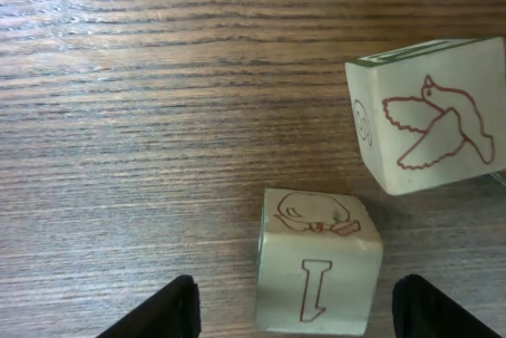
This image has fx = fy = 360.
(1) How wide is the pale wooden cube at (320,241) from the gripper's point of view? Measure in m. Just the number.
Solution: 0.030
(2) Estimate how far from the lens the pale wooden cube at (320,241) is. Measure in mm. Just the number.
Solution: 87
